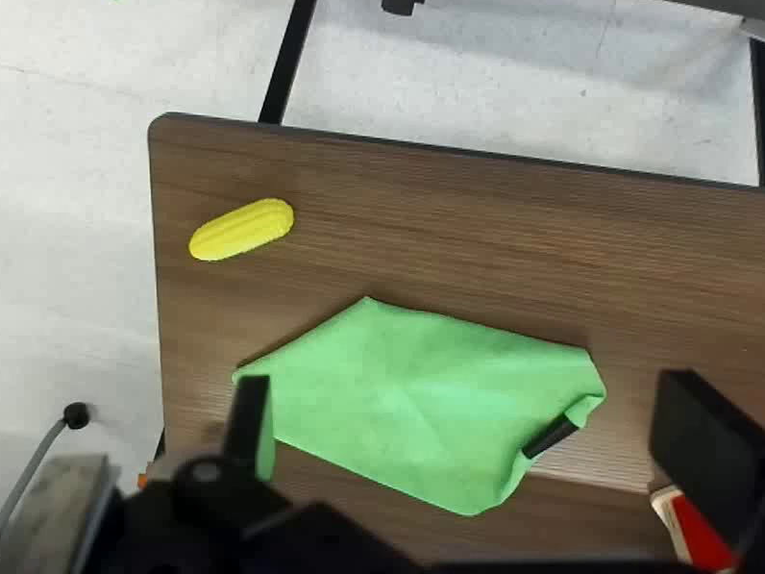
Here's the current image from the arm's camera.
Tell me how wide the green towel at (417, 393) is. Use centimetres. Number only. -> 26.5
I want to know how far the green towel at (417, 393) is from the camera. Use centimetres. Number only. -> 61.3
